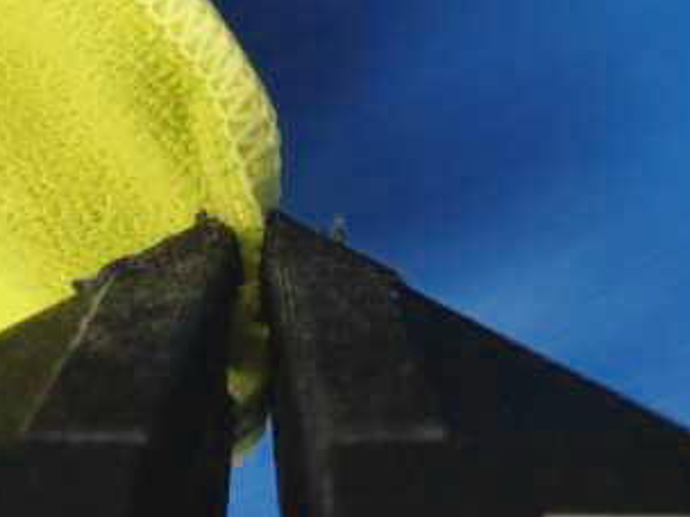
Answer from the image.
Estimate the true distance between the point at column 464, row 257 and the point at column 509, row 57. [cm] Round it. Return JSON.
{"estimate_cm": 3}

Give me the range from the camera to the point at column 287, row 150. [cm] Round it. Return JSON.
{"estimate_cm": 23}

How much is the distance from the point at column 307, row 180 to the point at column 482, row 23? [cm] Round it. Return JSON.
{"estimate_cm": 4}

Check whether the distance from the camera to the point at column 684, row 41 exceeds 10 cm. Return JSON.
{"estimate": true}

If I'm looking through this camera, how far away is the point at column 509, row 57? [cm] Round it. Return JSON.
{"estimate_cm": 24}

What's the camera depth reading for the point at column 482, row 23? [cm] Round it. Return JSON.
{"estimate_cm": 24}

